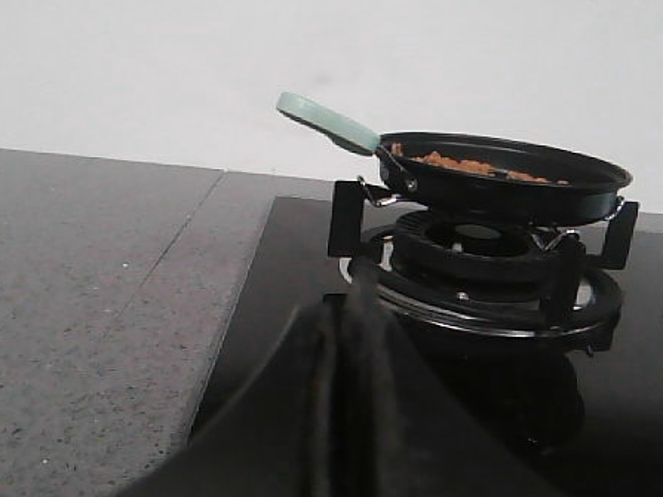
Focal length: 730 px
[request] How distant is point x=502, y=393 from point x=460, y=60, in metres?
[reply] about 0.441 m
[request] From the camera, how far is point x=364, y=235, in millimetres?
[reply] about 483 mm
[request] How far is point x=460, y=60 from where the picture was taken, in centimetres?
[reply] about 70.9 cm
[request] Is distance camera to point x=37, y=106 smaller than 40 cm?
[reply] no
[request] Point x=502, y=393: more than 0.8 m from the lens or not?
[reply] no
